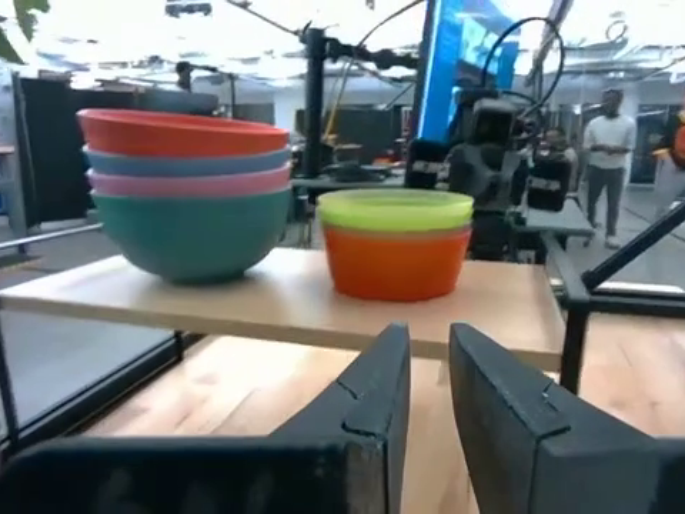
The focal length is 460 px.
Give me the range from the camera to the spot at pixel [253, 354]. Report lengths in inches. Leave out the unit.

22.7

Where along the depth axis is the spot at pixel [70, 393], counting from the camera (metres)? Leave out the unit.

0.464

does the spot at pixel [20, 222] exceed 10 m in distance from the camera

No

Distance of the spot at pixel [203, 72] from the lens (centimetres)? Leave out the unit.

387.7

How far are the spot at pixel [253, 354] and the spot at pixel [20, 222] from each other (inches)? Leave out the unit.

211.8

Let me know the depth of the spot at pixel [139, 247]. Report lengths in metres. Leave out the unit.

0.348

